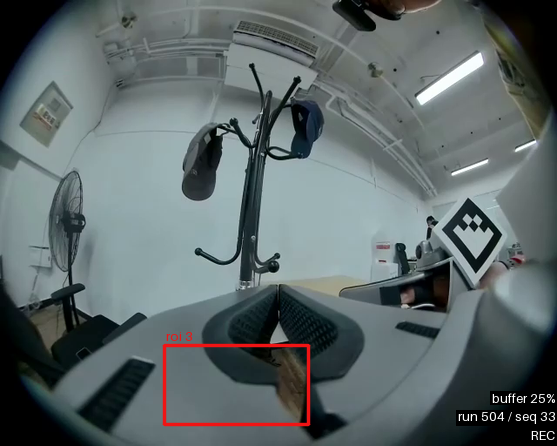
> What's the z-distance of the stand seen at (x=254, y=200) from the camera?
35 cm
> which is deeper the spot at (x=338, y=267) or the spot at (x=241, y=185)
The spot at (x=338, y=267)
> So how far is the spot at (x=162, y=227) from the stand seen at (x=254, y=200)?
110 cm
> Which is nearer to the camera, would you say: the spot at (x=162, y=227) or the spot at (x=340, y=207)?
The spot at (x=162, y=227)
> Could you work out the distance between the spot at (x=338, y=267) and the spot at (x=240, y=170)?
160 cm
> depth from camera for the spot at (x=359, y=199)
187 cm
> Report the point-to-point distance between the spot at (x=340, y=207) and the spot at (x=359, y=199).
50 cm
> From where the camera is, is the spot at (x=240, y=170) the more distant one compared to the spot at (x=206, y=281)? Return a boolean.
True
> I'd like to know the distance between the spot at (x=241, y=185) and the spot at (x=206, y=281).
94 cm
